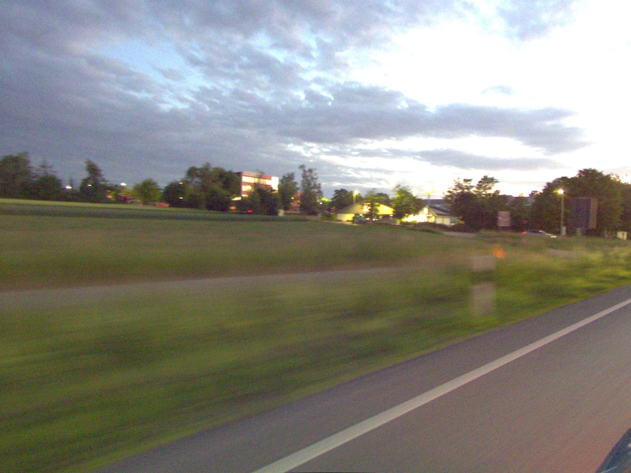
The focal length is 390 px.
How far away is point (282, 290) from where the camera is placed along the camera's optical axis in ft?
21.6

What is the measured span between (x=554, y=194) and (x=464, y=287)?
76.2 m

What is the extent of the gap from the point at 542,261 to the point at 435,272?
18.1 ft

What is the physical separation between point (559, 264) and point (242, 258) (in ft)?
37.2

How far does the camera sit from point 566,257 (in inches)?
641

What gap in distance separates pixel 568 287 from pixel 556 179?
7569 centimetres

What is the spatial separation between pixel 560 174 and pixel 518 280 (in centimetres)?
7576

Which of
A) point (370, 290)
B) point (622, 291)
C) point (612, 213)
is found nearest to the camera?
point (370, 290)

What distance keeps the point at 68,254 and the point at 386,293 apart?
7.44 metres

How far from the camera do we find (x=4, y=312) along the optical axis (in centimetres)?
533

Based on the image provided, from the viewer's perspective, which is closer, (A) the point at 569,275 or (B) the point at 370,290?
(B) the point at 370,290

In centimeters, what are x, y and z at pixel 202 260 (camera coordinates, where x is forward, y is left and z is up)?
(1150, 327, -67)

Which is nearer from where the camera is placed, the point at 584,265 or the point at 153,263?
the point at 153,263

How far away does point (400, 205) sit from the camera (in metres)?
79.0

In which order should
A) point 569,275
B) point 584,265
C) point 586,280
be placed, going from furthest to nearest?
point 584,265 → point 569,275 → point 586,280

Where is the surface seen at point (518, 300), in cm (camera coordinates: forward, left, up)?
(817, -431, -130)

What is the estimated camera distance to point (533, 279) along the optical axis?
39.0ft

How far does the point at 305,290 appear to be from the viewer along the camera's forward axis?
297 inches

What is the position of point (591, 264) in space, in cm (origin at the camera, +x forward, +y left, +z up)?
(1659, -1200, -118)

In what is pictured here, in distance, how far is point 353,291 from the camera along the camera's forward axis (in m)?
7.24

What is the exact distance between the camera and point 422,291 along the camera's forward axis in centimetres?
848

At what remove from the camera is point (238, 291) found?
22.1ft

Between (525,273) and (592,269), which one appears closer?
(525,273)
